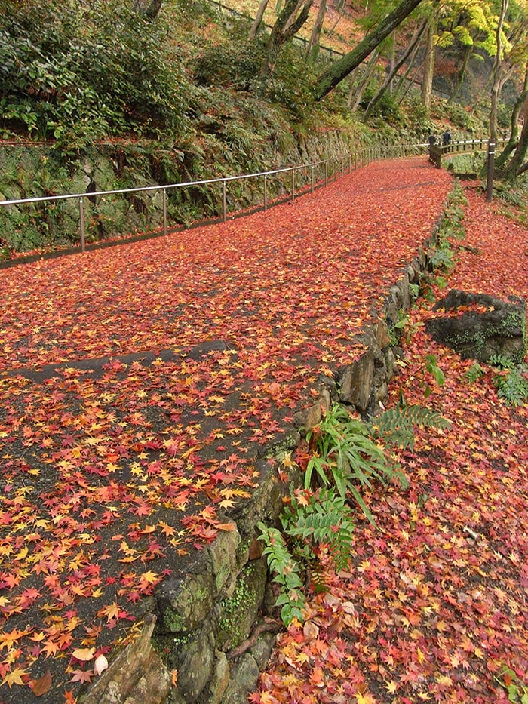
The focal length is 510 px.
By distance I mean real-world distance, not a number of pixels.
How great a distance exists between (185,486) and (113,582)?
687 millimetres

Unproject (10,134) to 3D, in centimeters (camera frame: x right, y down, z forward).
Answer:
(-451, -387, 906)

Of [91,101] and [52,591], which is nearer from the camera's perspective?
[52,591]

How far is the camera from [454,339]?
21.3 feet

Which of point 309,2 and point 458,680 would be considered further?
point 309,2

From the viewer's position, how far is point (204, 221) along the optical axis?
39.3ft

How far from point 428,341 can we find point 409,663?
442 centimetres

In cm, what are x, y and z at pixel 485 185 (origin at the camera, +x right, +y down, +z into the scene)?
(741, -555, 1703)

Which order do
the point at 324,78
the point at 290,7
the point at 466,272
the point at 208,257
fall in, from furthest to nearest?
the point at 324,78 > the point at 290,7 > the point at 466,272 > the point at 208,257

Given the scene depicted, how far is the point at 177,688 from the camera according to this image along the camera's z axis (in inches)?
81.7

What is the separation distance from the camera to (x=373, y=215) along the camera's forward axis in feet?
35.2

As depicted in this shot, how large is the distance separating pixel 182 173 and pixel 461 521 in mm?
10233

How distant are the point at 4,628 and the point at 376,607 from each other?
6.62 ft

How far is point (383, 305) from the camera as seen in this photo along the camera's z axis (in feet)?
18.3

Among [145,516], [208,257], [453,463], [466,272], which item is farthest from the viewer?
[466,272]

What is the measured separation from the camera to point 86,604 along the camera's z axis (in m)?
2.19

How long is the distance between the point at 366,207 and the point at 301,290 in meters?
6.68

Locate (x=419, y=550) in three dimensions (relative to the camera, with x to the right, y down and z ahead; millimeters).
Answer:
(1089, 1387, 3559)

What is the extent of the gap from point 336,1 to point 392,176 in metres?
31.7

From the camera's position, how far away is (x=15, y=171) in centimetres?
879

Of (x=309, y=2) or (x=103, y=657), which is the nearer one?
(x=103, y=657)

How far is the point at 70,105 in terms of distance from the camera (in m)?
9.88

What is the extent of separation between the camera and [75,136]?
971cm
